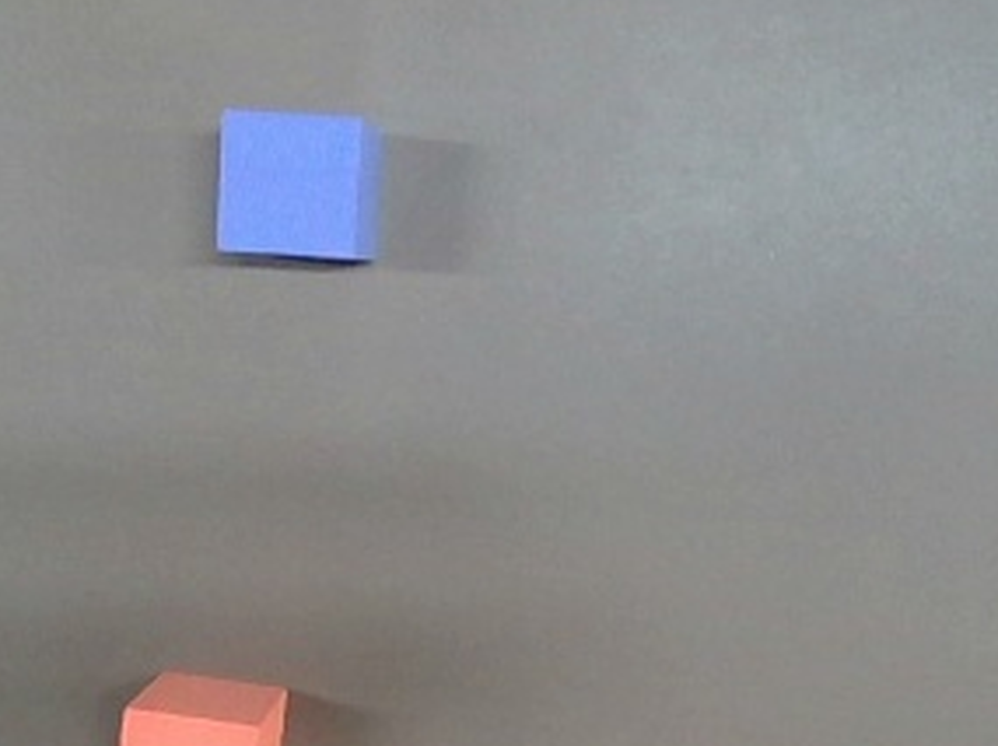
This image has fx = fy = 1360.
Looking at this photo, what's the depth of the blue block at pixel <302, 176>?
57.4 centimetres

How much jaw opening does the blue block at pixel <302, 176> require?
6.7 centimetres

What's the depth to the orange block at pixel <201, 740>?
60.6 centimetres

